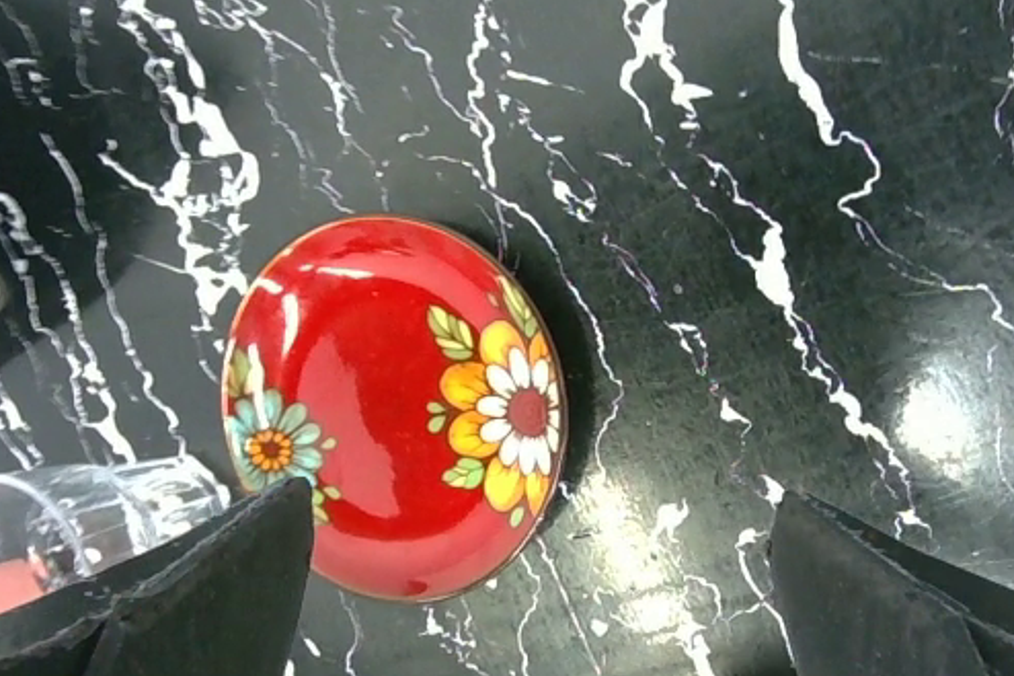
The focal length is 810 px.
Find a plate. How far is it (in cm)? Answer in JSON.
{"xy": [393, 432], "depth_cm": 33.7}
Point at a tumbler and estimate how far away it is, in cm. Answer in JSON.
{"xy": [64, 518], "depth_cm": 29.8}
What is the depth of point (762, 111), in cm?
27.8
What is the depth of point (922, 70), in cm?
25.9
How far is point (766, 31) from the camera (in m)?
0.27
